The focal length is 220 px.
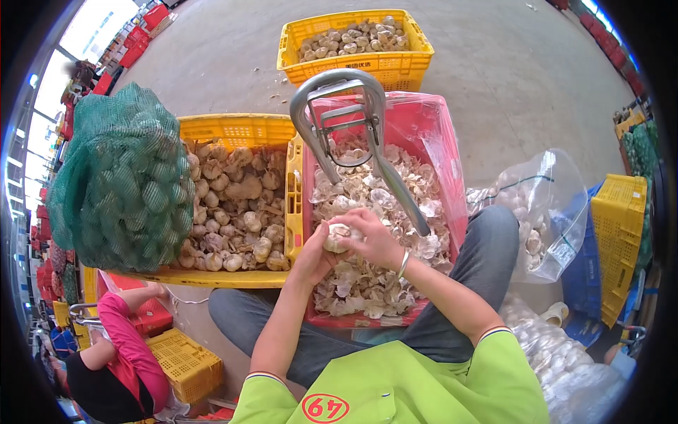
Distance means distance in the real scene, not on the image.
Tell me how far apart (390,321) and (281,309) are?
267 mm

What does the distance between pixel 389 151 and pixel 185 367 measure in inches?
50.52

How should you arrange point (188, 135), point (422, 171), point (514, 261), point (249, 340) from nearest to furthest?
point (514, 261)
point (249, 340)
point (188, 135)
point (422, 171)

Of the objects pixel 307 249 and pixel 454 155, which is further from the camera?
pixel 454 155

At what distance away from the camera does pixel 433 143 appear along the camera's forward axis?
0.559 m

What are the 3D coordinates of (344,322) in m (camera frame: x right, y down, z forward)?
(0.019, 0.259, 0.479)

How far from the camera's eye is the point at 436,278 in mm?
324

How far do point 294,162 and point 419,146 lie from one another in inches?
14.79

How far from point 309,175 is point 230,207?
11.33 inches

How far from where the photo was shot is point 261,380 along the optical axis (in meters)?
0.268

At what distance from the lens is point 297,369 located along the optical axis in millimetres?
370

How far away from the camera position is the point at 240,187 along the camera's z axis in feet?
1.915

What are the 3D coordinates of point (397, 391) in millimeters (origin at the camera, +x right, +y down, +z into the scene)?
(86, 249, 222)

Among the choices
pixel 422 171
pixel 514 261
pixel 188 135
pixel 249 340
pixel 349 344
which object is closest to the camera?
pixel 514 261

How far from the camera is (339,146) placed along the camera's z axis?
0.647m

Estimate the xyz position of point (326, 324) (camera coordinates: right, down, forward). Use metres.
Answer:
(-0.026, 0.264, 0.479)

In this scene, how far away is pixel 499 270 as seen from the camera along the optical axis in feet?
0.950

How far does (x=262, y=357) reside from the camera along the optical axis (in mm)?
311

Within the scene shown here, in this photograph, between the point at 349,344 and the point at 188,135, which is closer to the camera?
the point at 349,344

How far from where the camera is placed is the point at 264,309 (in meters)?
0.394

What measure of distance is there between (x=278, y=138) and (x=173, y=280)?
0.459 meters

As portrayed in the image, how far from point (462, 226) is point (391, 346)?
32.7cm

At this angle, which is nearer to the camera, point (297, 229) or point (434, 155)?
point (297, 229)
